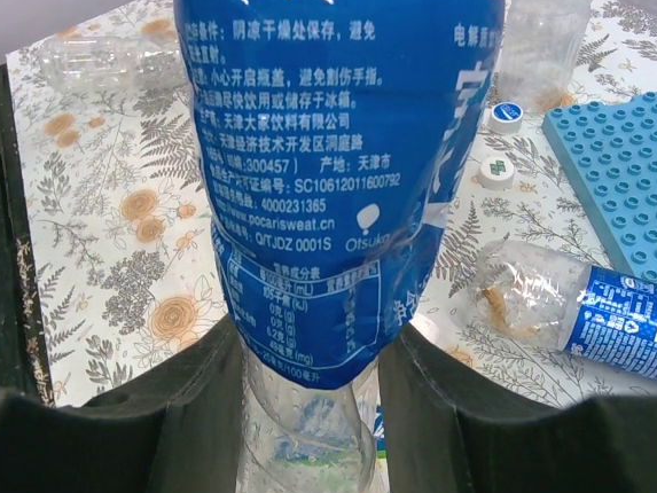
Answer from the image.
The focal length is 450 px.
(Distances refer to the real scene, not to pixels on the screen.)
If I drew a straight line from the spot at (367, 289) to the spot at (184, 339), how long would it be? The distance separating the spot at (367, 289) and the spot at (184, 339) is roughly 12.3 in.
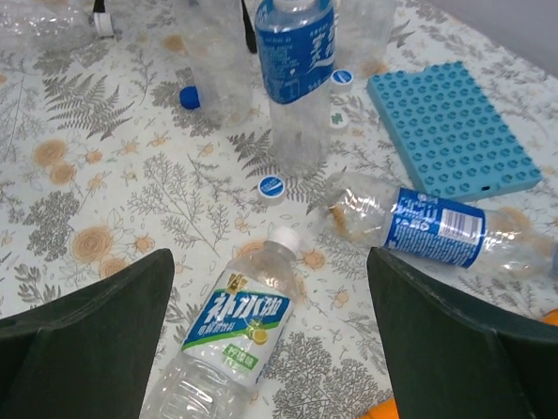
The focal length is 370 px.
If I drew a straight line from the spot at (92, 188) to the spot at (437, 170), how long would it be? The distance separating the spot at (92, 188) and the spot at (437, 170) is roughly 14.9 in.
